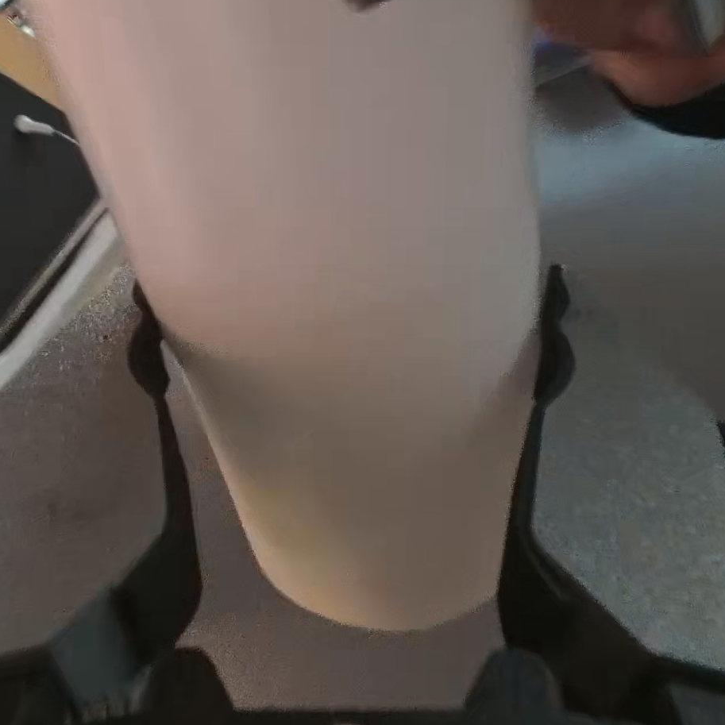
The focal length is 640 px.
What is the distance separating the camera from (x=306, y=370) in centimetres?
9.7

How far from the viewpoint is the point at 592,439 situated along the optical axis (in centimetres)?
8.7

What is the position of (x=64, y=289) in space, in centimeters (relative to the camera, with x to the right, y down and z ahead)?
(-18.5, -4.7, 39.1)

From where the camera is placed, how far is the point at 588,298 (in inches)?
4.55

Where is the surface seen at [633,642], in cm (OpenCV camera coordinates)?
(2.6, 2.7, 6.5)

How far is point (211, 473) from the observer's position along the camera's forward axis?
1.200 feet

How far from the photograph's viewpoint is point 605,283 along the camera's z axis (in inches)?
11.75

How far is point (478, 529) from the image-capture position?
126mm

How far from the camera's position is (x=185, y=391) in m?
0.424

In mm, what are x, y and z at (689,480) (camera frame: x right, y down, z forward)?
(41, 14, 82)

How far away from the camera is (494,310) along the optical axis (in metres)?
0.100

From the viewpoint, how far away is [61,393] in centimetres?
9.3
